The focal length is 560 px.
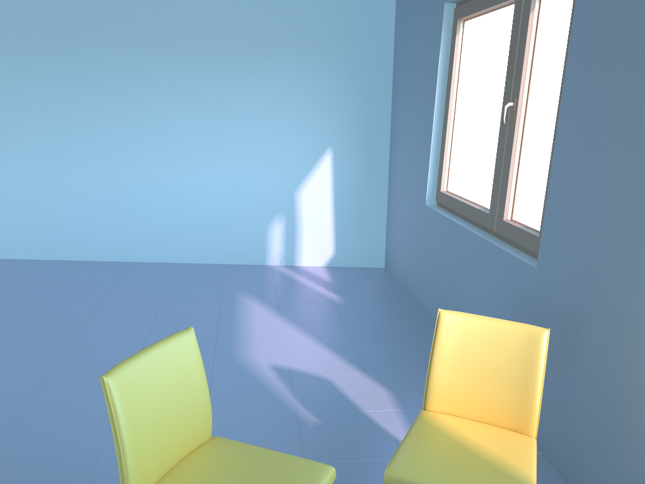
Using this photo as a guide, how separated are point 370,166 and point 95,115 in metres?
2.22

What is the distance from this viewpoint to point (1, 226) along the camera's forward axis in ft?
14.6

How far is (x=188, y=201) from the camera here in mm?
4515

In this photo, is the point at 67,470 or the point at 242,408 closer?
the point at 67,470

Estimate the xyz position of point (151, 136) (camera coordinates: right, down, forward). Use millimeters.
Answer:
(-1347, -831, 4400)

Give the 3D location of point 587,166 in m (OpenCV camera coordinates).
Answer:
(0.95, -0.27, 2.00)

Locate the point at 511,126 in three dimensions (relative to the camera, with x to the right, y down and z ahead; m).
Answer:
(0.90, -0.55, 2.68)

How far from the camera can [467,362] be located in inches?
70.3

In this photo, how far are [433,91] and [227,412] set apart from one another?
2.37 meters

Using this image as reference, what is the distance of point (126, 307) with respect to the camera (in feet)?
11.8

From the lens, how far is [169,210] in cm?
452

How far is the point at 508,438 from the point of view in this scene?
1.70 metres

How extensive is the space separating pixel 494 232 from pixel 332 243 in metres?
1.98

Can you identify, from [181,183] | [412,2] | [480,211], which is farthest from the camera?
[181,183]

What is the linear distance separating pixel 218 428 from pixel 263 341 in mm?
898

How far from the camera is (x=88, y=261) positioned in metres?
4.55

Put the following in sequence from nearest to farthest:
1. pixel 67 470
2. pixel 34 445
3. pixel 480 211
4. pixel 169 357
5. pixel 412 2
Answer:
pixel 169 357 < pixel 67 470 < pixel 34 445 < pixel 480 211 < pixel 412 2

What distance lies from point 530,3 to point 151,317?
8.84ft

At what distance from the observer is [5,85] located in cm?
421

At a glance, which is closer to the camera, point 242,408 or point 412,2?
point 242,408

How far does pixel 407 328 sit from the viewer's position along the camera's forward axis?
11.5ft

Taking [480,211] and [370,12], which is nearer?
[480,211]

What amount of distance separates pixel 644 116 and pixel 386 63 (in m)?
3.11
